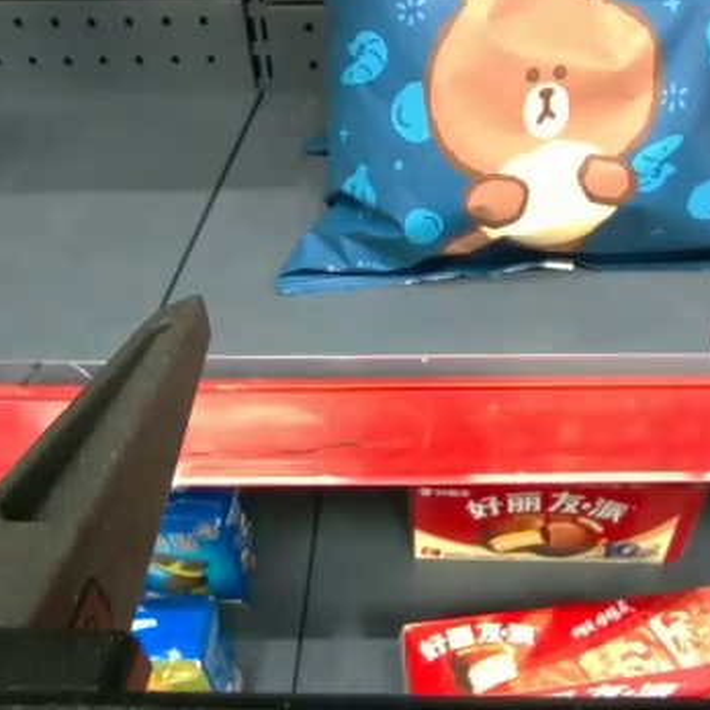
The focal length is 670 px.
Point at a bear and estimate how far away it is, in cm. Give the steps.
Position in the image: (547, 68)
Endpoints: (428, 113), (655, 113)
Size in pixels = 655 - 428 = 227 px
True size ≈ 8.1 cm
Depth = focal length · true size / size in pixels = 670 · 8.1 / 227 = 23.9 cm
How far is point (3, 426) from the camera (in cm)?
24.0
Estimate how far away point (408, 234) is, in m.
0.254
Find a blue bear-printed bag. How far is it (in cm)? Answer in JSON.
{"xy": [528, 127], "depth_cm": 23.8}
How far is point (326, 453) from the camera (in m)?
0.244
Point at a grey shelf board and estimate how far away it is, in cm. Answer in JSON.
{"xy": [377, 590], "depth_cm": 54.9}
